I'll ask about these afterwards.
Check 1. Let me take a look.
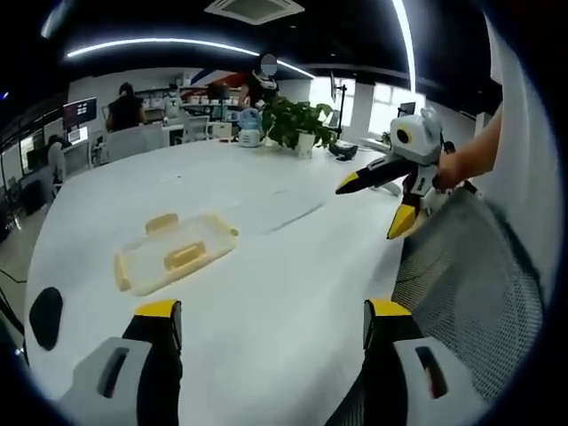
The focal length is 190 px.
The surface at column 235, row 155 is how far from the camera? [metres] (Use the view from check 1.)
Roughly 0.763m
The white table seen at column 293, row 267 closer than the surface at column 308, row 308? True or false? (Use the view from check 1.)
False
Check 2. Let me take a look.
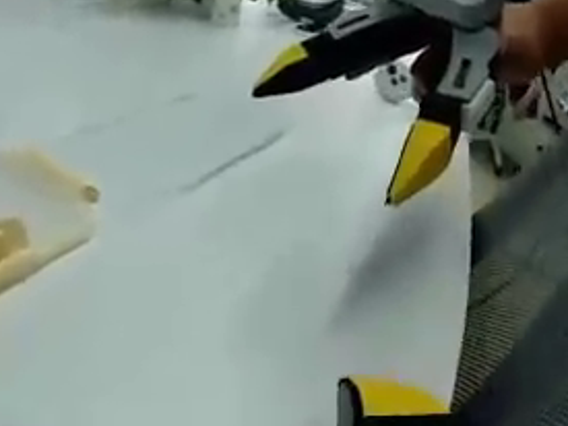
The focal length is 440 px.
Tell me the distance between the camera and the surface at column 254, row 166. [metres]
Roughly 0.356m
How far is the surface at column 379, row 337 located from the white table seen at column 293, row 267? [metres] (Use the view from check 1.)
Roughly 0.192m
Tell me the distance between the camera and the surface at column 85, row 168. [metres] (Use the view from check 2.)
Roughly 0.287m
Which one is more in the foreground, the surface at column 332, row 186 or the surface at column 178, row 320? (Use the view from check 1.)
The surface at column 178, row 320
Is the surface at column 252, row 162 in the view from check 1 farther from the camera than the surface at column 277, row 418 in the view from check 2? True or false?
True
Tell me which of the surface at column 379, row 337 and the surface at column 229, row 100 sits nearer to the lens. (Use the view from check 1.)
The surface at column 379, row 337
